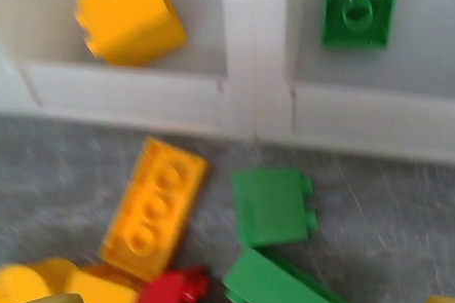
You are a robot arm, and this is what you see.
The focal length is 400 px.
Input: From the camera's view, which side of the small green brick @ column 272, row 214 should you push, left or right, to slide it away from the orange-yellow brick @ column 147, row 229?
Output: Left.
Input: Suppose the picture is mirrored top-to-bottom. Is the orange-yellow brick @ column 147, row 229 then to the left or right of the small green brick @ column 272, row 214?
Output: Left.
